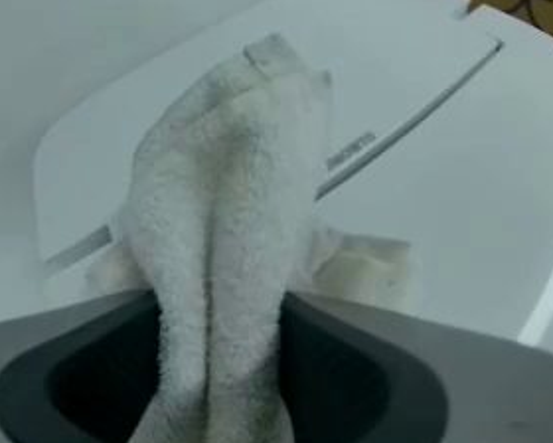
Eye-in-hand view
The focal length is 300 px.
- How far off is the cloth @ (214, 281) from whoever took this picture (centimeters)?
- I'd estimate 10.1 cm.
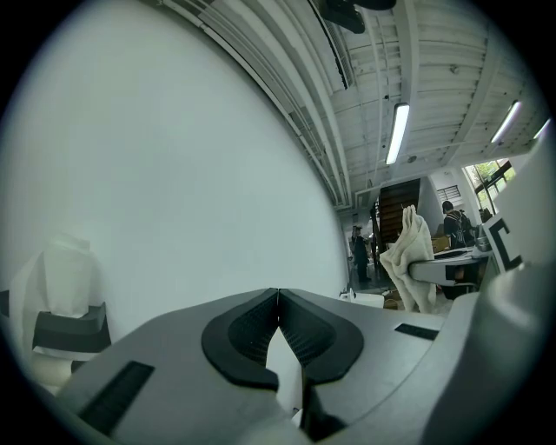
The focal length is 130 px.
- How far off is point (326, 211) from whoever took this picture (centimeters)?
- I'd estimate 218.2 cm.
